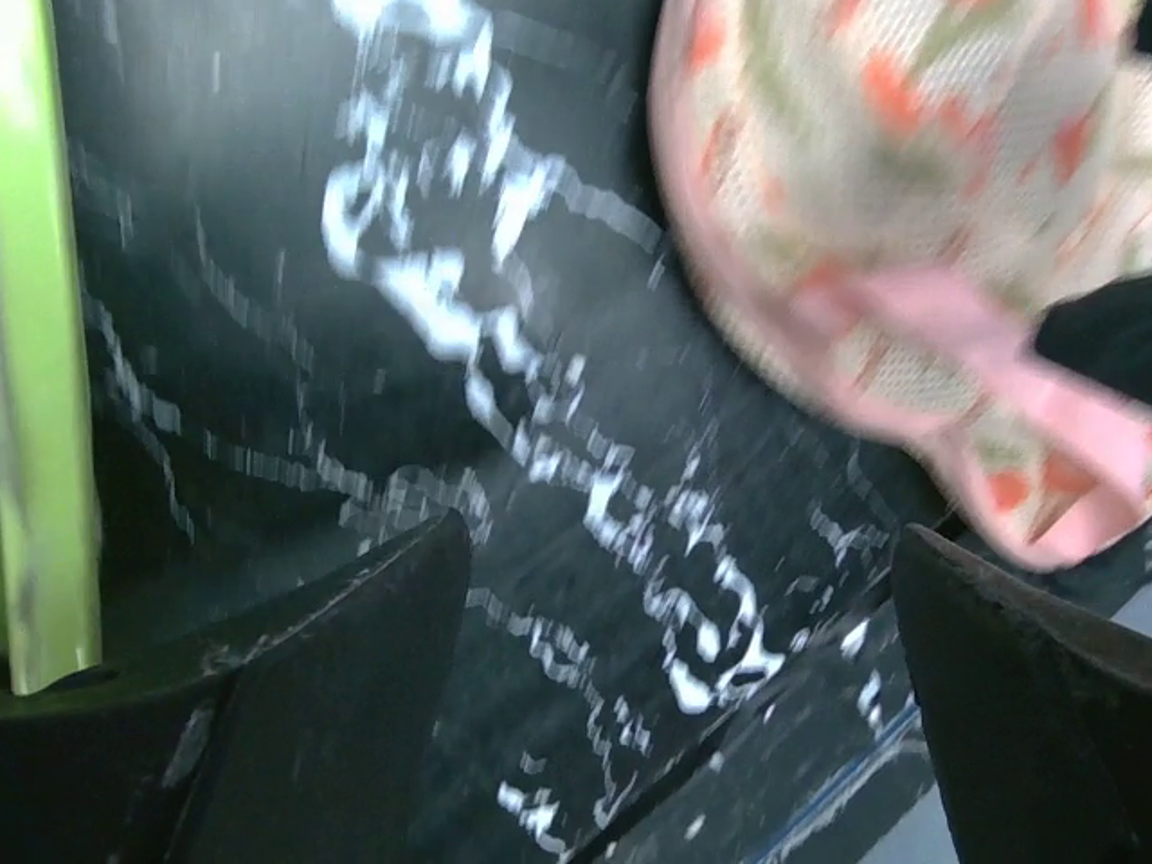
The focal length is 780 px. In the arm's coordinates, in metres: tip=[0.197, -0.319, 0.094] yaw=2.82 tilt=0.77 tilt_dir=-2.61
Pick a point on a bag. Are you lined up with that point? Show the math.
Bag: pixel (945, 216)
Where the gripper would land if lowered straight down: (530, 432)
Offset right in the image ≈ 0.096 m
Offset up in the image ≈ 0.055 m
Image right, in the arm's axes = (cos(yaw), sin(yaw)) = (cos(2.82), sin(2.82)) = (-0.949, 0.316)
Image up, in the arm's axes = (-sin(yaw), cos(yaw)) = (-0.316, -0.949)
Move = offset right × image right + offset up × image up = 0.096 × (-0.949, 0.316) + 0.055 × (-0.316, -0.949) = (-0.108, -0.022) m
New position = tip + move = (0.197, -0.319) + (-0.108, -0.022) = (0.089, -0.341) m
Distance to move = √((-0.108)² + (-0.022)²) = 0.110 m
Lined up (within 0.02 m)? 0.110 ≥ 0.02, so no
